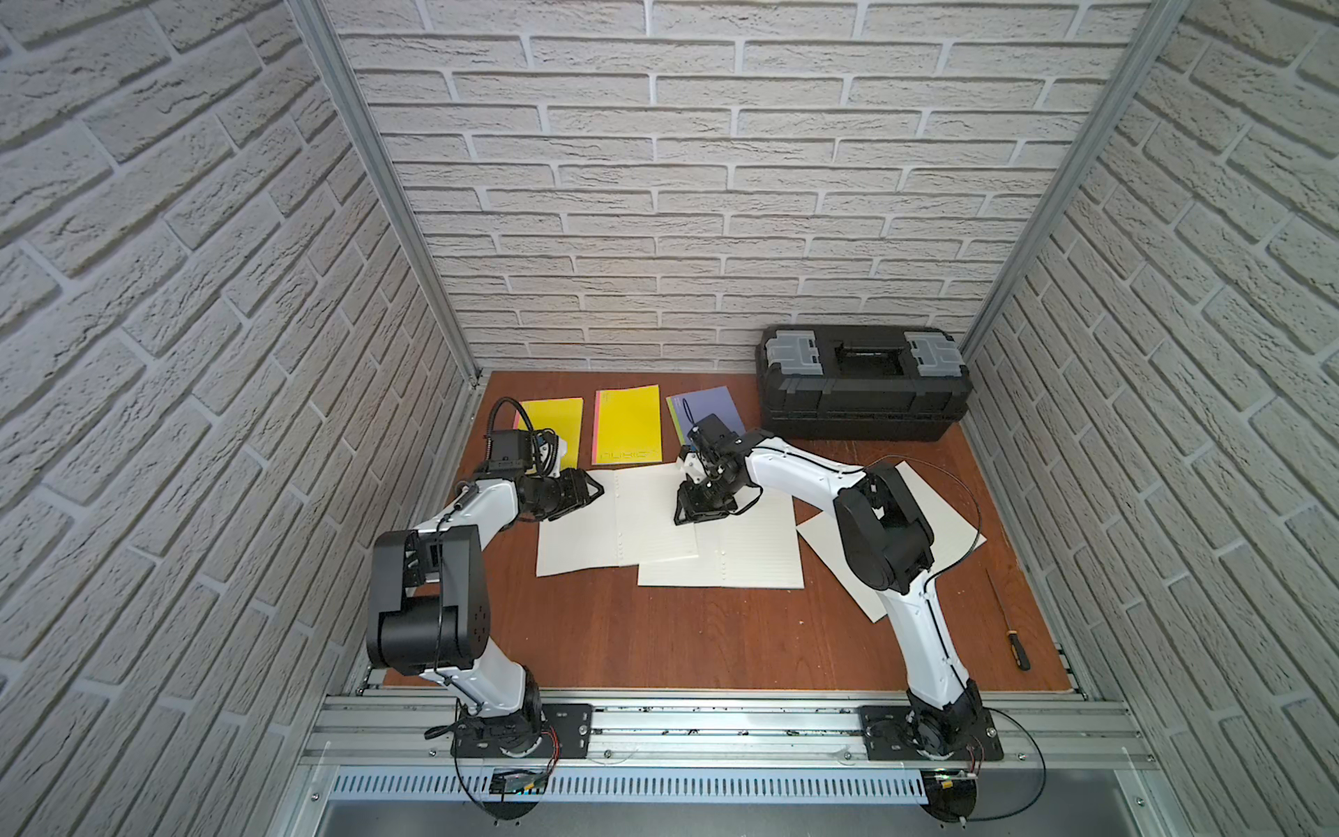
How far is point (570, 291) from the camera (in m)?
1.100
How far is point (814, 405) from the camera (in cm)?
100.4
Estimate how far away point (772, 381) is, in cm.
100.1
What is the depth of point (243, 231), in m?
0.613
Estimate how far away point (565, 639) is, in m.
0.847
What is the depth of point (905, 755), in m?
0.734
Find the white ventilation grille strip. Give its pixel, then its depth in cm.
(451, 786), 71.3 cm
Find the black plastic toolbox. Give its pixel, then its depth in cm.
(816, 382), 98.7 cm
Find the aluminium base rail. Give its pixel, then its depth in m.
(632, 732), 0.772 m
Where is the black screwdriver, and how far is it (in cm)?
(1017, 647), 83.1 cm
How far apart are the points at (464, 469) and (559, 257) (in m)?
0.482
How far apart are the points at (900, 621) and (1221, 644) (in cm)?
41.6
